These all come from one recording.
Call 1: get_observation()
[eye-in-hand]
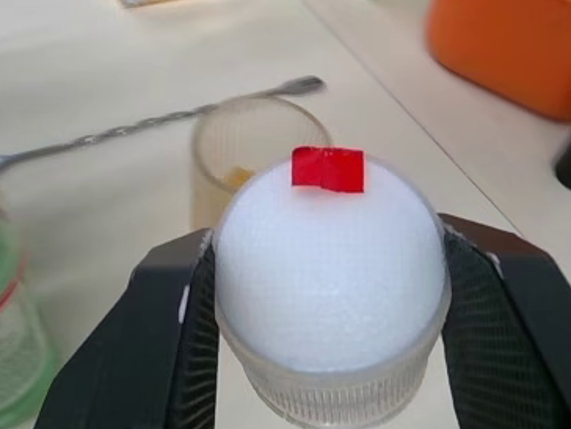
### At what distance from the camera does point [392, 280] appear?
9.0cm

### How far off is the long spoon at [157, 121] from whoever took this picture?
41.8cm

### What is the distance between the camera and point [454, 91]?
47.8cm

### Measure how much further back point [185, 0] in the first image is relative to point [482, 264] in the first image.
42.7cm

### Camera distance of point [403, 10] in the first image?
53.6cm

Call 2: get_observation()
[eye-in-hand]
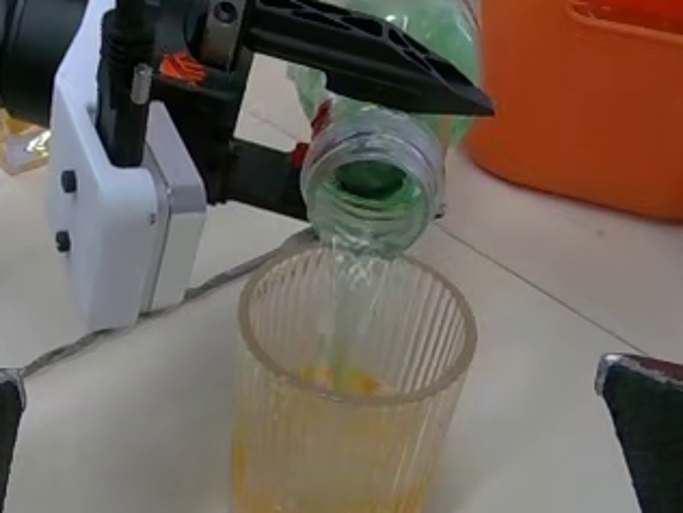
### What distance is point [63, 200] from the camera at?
20.1cm

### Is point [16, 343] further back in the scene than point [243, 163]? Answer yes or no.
yes

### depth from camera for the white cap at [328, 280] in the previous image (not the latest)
8.9cm

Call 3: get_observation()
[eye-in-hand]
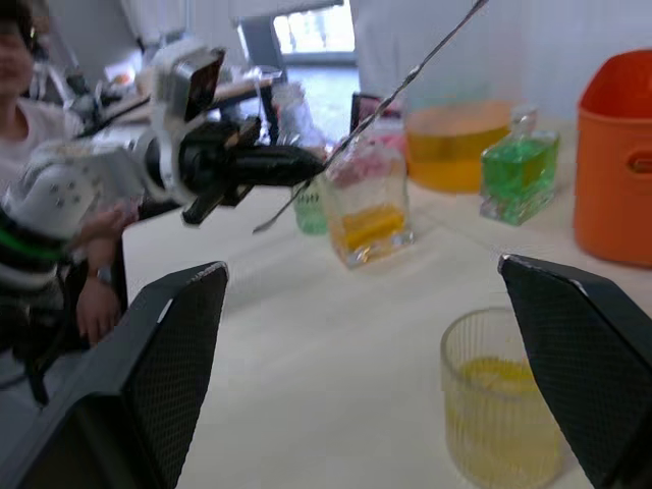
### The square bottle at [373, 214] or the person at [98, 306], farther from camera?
the person

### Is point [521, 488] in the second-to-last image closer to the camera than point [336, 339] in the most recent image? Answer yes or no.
yes

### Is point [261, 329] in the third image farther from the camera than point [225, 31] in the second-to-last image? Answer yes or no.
yes

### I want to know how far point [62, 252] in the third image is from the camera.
35.7cm

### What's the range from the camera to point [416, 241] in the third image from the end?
9.5cm

